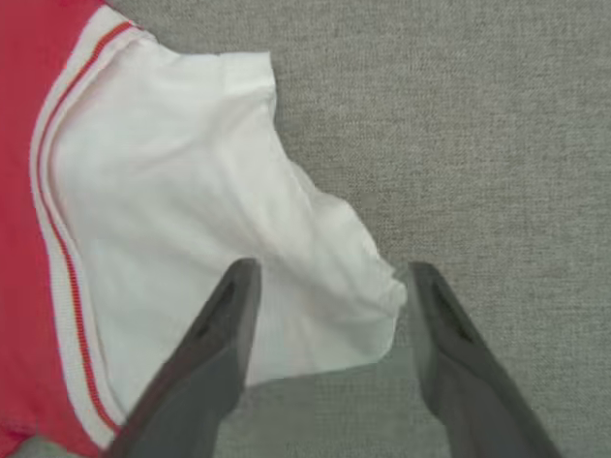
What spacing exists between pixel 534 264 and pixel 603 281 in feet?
0.077

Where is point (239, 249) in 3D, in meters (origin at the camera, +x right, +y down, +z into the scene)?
(-0.020, 0.006, 0.145)

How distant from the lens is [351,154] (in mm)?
162

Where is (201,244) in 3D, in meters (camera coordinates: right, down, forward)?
(-0.032, 0.005, 0.150)

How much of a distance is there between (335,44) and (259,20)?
28 mm

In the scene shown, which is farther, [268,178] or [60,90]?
[60,90]

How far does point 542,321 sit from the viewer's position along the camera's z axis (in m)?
0.156

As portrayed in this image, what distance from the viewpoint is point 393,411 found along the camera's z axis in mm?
165

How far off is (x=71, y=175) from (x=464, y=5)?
0.473ft

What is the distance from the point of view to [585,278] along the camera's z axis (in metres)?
0.154

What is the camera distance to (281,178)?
0.135 meters

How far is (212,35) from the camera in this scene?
0.544 ft

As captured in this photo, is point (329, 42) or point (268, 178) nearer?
point (268, 178)

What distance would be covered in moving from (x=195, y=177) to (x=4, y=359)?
10.2cm

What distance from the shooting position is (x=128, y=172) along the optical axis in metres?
0.153

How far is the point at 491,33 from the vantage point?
158 millimetres

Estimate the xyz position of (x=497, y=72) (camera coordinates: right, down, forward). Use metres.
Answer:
(0.065, -0.053, 0.158)

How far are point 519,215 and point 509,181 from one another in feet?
0.038

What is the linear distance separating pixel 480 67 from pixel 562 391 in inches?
4.45

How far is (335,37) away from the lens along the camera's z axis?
0.162 meters
